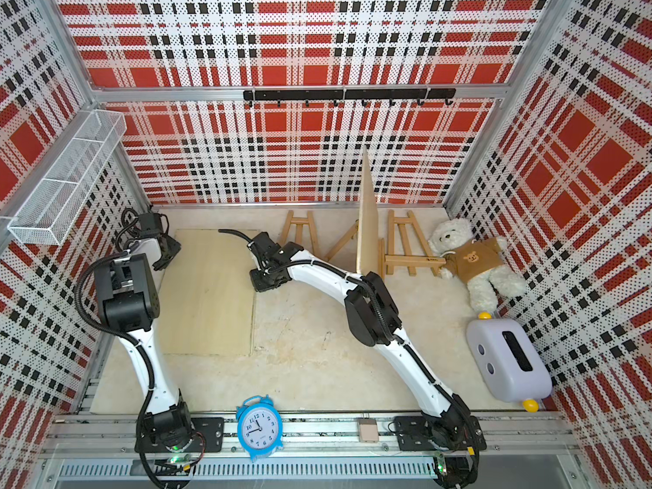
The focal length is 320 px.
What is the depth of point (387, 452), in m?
0.729
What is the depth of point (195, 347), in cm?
88.4
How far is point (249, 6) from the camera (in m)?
0.762
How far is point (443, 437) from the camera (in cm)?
64.7
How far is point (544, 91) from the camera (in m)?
0.818
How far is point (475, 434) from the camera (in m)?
0.747
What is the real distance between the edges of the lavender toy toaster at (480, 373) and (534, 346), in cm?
14.3
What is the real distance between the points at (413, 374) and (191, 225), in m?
0.863
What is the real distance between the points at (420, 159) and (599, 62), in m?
0.500
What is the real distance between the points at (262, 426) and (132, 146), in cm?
92.8
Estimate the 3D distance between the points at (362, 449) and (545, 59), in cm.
106.9
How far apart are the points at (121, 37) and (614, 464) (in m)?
1.473
